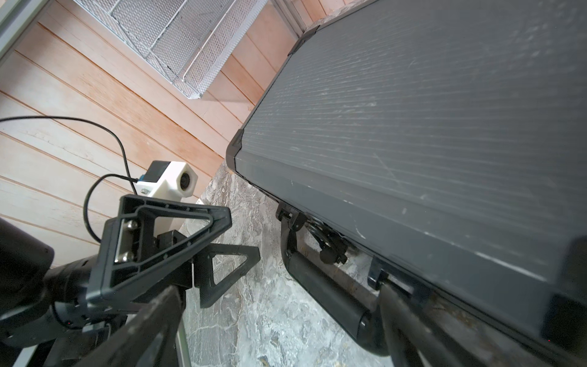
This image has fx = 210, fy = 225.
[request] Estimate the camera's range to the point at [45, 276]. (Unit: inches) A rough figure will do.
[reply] Roughly 7 in.
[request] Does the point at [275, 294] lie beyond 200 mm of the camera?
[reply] yes
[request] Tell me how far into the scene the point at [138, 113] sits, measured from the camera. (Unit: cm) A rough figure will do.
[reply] I'd estimate 50 cm.
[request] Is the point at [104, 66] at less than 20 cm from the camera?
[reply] no
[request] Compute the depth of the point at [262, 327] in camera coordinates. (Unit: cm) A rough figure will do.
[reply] The camera is 24 cm from the point at [262, 327].
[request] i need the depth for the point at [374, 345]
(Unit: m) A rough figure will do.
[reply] Its depth is about 0.14 m.
